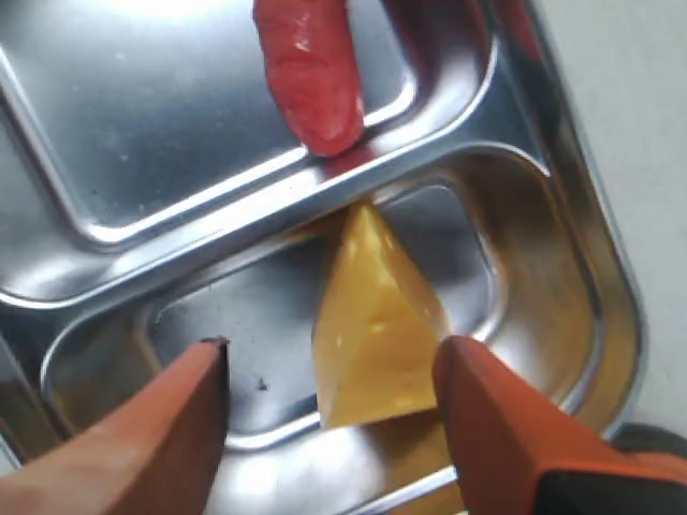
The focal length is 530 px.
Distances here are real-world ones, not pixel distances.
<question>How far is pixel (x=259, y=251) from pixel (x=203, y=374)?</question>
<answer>around 0.081 metres</answer>
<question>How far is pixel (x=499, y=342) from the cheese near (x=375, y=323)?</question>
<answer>around 0.061 metres</answer>
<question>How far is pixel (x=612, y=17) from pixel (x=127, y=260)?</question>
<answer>around 0.169 metres</answer>
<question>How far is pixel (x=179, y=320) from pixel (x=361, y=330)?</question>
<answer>around 0.074 metres</answer>
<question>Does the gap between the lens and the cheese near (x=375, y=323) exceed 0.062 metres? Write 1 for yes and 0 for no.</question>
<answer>1</answer>
